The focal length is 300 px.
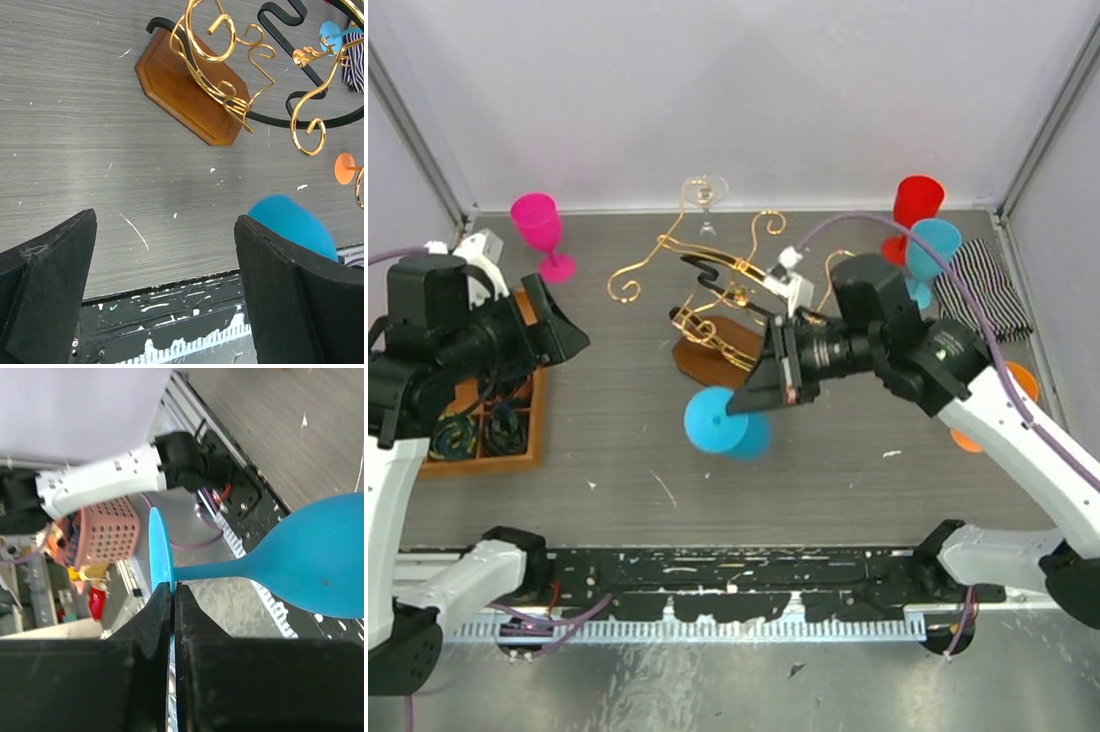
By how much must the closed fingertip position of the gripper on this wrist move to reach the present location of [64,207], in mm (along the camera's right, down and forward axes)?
(-161, 20, 271)

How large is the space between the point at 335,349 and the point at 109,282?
43.4cm

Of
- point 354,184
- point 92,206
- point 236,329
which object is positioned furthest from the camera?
point 354,184

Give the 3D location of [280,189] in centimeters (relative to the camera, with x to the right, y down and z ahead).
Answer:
(20.1, 1.5, 61.9)

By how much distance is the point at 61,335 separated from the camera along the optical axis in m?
0.101

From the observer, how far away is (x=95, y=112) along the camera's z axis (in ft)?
1.427

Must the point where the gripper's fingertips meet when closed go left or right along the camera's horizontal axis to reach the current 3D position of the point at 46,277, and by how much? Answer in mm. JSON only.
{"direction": "left", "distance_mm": 32}

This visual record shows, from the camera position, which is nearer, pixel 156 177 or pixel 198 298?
pixel 156 177

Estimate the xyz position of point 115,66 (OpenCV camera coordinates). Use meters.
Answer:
(-0.101, -0.175, 0.446)

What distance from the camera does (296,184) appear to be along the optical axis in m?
0.640

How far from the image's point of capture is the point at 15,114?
38.5cm

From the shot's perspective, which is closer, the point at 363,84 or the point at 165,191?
the point at 165,191

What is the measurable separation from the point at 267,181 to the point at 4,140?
18.24 inches

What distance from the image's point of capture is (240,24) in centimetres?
55.4

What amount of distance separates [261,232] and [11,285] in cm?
8.5

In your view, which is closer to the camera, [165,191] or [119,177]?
[119,177]

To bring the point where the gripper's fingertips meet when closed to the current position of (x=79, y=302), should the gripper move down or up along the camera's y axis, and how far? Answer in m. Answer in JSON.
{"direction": "down", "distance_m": 0.033}

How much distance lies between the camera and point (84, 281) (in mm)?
130

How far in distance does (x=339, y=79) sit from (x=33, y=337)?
0.783 m

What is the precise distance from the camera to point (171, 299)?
0.508 metres

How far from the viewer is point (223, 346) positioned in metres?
0.563

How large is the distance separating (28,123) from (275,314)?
1.314 ft

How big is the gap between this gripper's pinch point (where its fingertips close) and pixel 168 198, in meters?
0.350

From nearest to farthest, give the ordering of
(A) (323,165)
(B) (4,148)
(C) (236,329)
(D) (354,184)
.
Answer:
(B) (4,148) < (C) (236,329) < (A) (323,165) < (D) (354,184)

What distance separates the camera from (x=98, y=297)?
453 mm

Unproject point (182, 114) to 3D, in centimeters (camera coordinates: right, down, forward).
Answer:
(0.0, -11.1, 48.7)

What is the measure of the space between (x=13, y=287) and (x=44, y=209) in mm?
373
